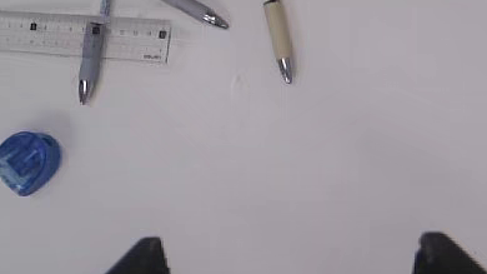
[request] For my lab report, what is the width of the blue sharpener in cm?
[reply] 4.3 centimetres
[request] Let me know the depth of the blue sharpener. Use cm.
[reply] 41.6 centimetres
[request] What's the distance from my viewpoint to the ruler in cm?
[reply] 43.0 centimetres
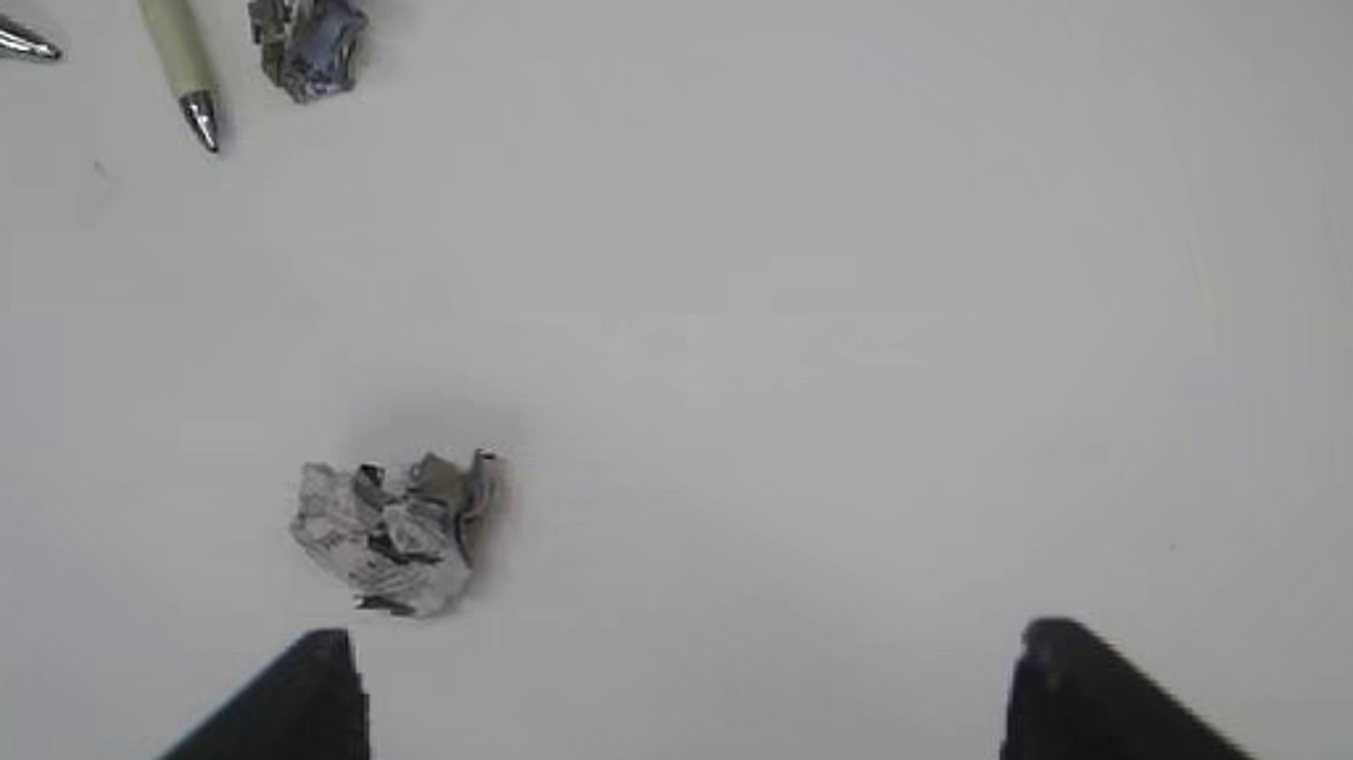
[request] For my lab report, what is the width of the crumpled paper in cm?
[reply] 4.4 centimetres
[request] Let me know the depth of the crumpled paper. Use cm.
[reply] 31.7 centimetres
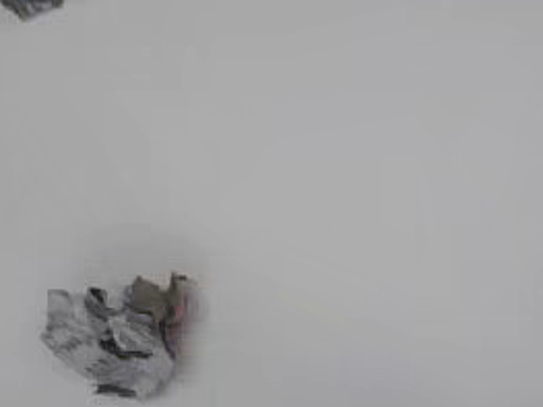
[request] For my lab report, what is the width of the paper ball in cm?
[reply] 4.8 centimetres
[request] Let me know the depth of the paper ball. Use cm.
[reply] 33.6 centimetres
